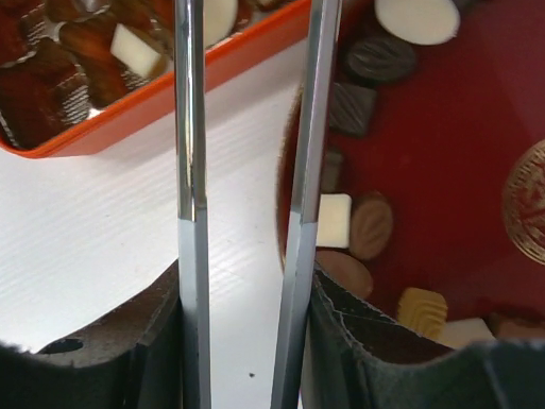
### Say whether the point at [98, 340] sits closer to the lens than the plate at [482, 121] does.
yes

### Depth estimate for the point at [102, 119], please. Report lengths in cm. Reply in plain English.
The distance between the lens and the point at [102, 119] is 20.3 cm.

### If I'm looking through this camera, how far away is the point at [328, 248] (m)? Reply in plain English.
From where the picture was taken, the point at [328, 248] is about 0.240 m away.

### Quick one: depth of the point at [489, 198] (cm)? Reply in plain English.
Measured from the camera, the point at [489, 198] is 24.2 cm away.

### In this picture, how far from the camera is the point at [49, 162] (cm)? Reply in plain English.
Looking through the camera, the point at [49, 162] is about 26.4 cm away.

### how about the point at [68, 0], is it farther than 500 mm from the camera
no

